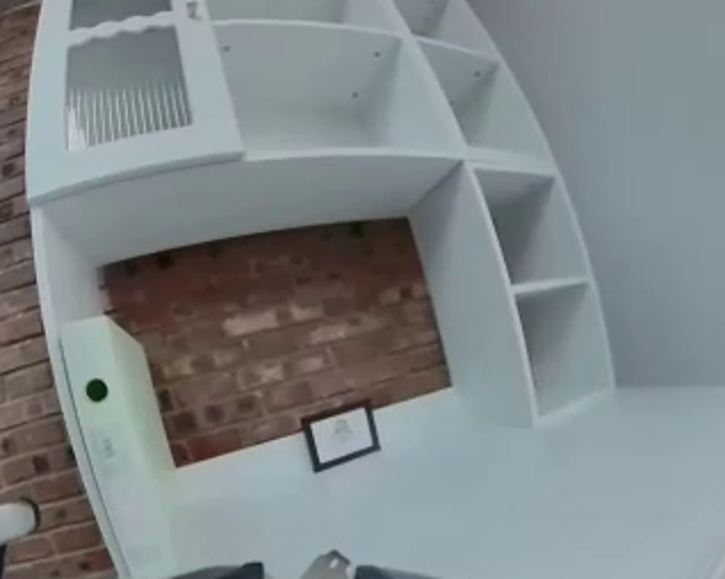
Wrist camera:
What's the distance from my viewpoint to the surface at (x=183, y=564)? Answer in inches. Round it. 11 inches
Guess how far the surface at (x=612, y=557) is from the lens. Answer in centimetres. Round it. 20 centimetres
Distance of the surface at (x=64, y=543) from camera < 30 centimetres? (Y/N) N
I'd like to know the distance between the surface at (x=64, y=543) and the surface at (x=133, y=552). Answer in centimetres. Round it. 44 centimetres
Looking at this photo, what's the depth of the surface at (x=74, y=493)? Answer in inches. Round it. 18 inches
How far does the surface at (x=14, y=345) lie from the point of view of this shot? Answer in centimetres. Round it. 51 centimetres
